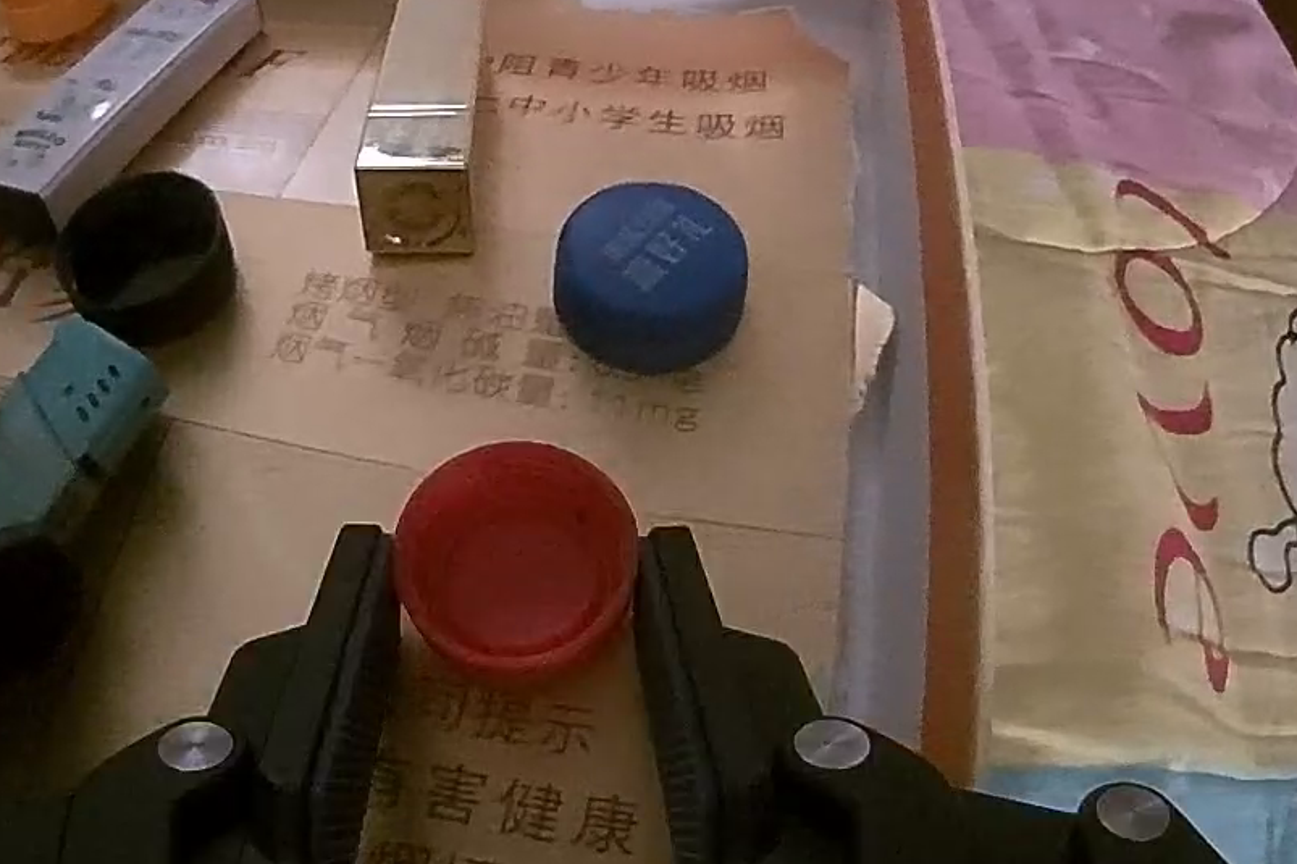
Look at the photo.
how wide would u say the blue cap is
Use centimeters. 2.9 centimeters
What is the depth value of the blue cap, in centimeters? 14.6 centimeters
